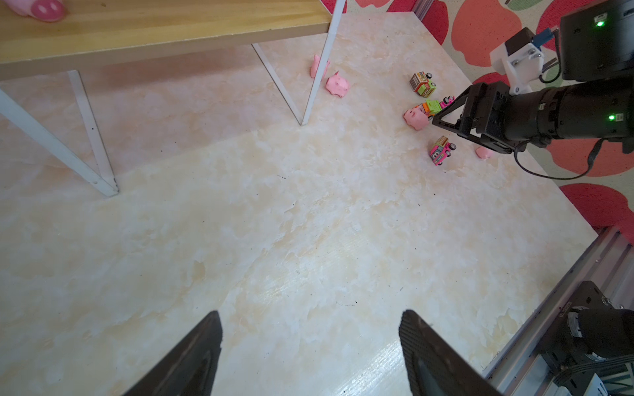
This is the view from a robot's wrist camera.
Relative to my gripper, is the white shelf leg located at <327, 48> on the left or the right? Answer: right
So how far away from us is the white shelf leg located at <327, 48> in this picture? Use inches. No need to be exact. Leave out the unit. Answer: 11
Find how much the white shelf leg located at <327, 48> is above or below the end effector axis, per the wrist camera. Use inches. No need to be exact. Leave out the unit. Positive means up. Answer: +4
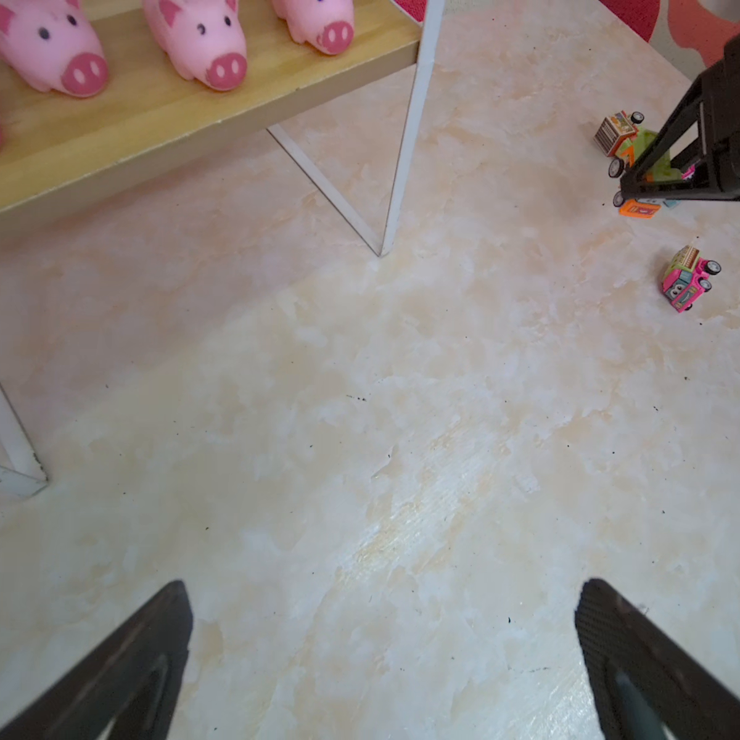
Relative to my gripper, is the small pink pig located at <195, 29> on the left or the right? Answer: left
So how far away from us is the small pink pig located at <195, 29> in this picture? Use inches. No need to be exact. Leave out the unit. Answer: 6
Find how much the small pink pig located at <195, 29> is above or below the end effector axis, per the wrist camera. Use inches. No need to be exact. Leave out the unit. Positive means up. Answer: +5
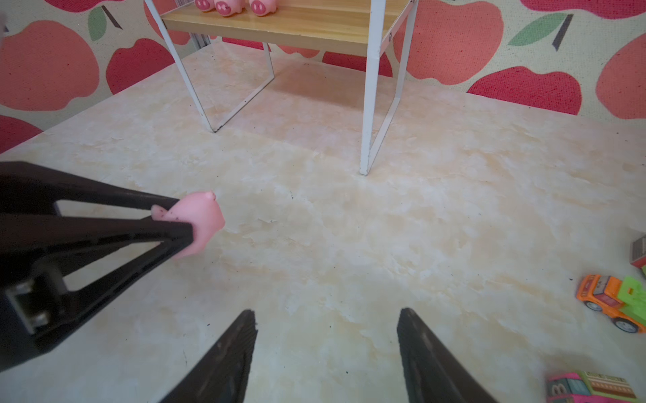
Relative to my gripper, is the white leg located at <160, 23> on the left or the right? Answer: left
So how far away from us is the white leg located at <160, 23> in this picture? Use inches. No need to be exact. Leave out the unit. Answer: 11
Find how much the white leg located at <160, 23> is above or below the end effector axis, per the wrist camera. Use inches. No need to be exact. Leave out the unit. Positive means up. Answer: +5
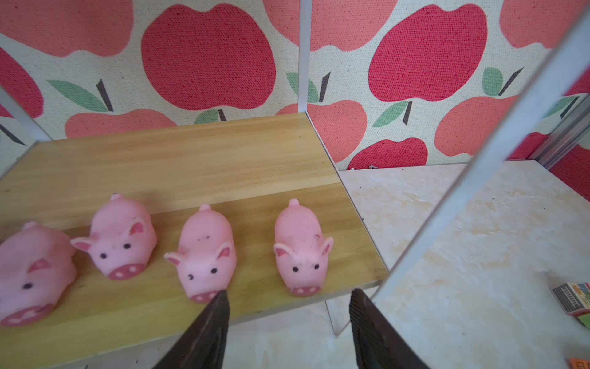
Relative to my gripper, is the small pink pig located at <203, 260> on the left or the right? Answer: left
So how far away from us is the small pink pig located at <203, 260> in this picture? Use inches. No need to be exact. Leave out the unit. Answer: 4
